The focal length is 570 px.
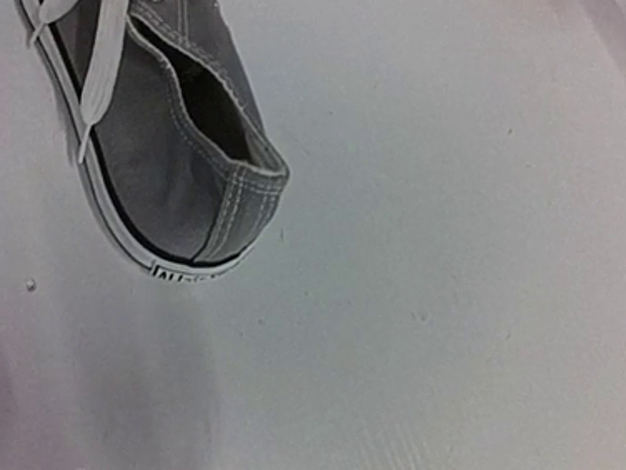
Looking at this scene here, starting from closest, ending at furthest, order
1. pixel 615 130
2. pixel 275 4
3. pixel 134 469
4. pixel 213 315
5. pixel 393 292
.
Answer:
pixel 134 469, pixel 213 315, pixel 393 292, pixel 275 4, pixel 615 130

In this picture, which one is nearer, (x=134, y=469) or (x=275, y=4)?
(x=134, y=469)

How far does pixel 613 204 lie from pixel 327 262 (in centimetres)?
22.8

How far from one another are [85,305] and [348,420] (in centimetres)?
11.8

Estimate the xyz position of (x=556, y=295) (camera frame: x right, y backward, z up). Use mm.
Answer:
(140, -304, -35)

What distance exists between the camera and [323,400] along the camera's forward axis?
233 mm

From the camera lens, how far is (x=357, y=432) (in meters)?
0.234

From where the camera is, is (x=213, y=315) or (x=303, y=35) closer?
(x=213, y=315)

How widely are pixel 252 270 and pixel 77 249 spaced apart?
0.242 feet

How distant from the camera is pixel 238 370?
0.224 metres

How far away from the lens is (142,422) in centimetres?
20.2

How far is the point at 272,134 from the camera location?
0.266 metres

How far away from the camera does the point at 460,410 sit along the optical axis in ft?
0.841

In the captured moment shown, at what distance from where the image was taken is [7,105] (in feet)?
0.720

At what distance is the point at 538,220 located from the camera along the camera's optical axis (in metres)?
0.318

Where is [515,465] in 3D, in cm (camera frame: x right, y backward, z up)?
(10.1, -25.8, -11.7)

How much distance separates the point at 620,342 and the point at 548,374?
0.072 metres

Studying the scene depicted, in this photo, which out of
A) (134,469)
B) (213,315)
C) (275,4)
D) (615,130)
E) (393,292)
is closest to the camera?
(134,469)

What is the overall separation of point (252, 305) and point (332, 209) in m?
0.062

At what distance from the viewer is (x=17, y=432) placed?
18.3 centimetres

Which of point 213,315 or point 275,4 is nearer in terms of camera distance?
point 213,315

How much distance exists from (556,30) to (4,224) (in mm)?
403

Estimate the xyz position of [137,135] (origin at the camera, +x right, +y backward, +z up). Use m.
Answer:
(-0.065, -0.200, 0.036)
